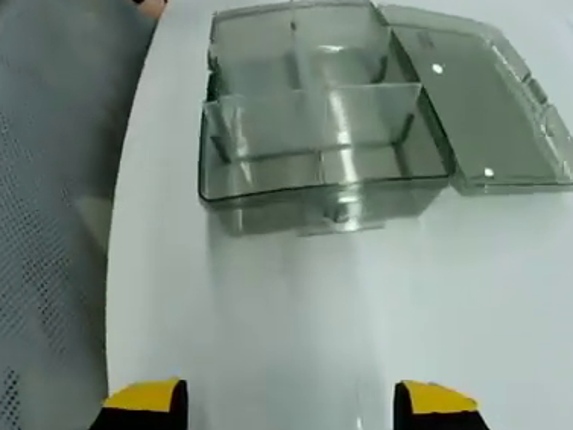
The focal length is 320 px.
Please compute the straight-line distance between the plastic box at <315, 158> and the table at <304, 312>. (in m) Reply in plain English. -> Taking depth into account, the plastic box at <315, 158> and the table at <304, 312> are 0.091 m apart.
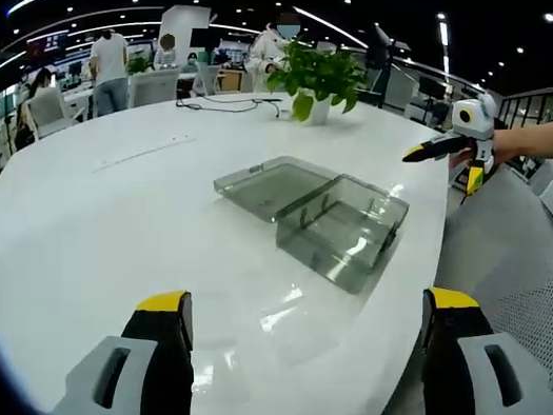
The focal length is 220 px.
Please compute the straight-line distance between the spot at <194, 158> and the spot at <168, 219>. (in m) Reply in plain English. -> Taking depth into account, the spot at <194, 158> and the spot at <168, 219> are 0.193 m apart.
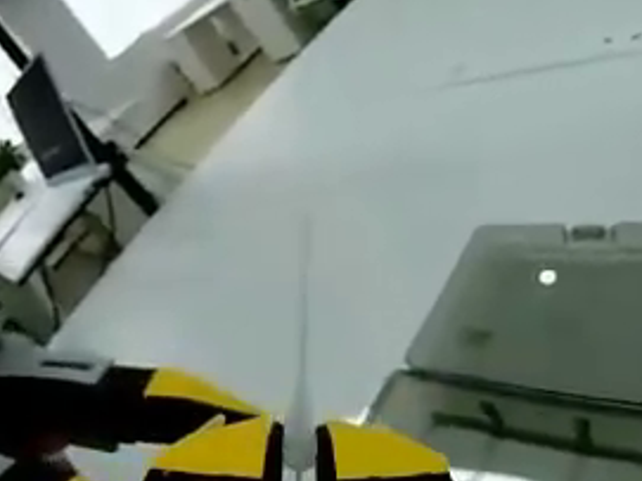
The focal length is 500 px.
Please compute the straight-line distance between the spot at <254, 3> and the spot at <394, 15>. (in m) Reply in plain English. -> Taking depth into account, the spot at <254, 3> and the spot at <394, 15> are 3.151 m apart.
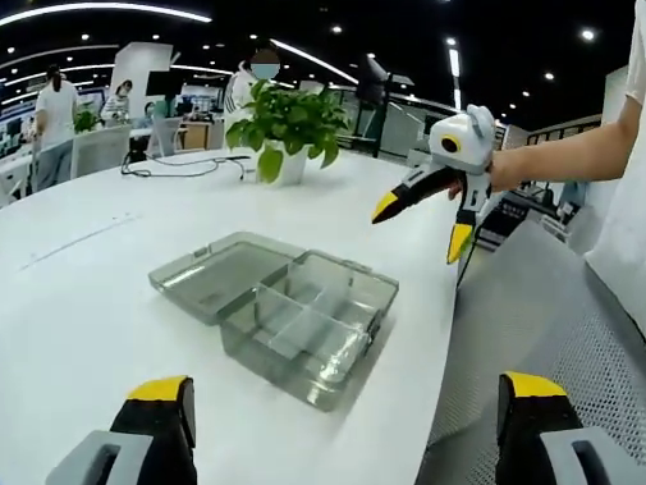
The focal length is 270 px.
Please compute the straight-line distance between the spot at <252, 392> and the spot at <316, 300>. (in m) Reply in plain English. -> Taking depth into account, the spot at <252, 392> and the spot at <316, 300> are 0.142 m apart.
